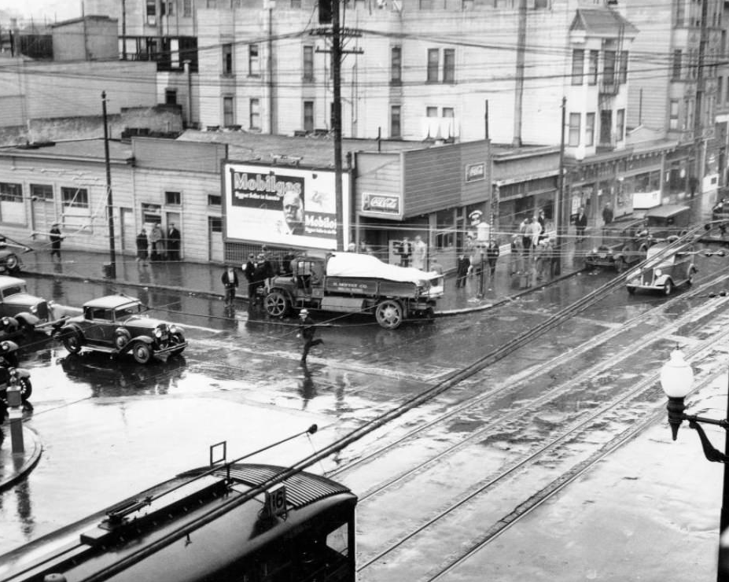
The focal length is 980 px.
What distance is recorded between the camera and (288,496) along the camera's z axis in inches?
334

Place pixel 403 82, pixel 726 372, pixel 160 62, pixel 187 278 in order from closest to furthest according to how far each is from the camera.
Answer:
pixel 726 372 < pixel 187 278 < pixel 403 82 < pixel 160 62

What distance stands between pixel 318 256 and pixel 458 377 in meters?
22.1

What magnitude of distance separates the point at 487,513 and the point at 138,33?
56.1 metres

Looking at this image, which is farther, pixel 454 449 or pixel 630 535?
pixel 454 449

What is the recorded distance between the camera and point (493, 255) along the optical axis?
104 ft

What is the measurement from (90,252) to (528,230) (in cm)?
1575

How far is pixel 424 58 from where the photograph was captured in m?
48.5

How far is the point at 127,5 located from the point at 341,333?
45.5 meters

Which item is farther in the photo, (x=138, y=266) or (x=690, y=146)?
(x=690, y=146)

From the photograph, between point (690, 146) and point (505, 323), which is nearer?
point (505, 323)

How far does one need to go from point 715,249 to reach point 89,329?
77.3ft

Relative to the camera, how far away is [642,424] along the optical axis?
701 inches

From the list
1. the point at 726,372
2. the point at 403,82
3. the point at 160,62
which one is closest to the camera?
the point at 726,372

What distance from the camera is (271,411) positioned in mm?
17662

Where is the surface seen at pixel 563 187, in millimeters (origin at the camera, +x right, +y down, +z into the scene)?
(7979, -4147, 39287)

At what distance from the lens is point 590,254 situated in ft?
110

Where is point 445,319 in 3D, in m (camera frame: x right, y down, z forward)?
(2.24, 0.79, 27.12)

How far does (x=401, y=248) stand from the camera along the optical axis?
31761 millimetres

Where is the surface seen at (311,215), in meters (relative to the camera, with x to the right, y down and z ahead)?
(-1.74, -2.51, 32.60)

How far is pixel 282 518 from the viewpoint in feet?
26.5

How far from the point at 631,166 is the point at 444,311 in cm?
2127

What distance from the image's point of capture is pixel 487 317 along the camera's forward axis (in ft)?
89.2
